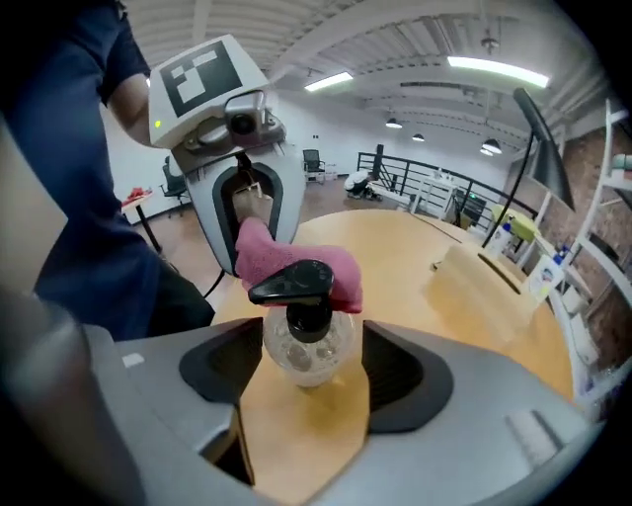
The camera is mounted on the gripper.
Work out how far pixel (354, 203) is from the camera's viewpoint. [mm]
Around 2769 mm.
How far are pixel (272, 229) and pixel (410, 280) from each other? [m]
Around 0.311 m.
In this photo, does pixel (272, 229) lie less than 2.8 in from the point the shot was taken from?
No.
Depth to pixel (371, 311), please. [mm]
Around 235 mm.
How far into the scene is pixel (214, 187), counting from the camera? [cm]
Around 10.0 cm.
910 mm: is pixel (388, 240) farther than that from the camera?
No.
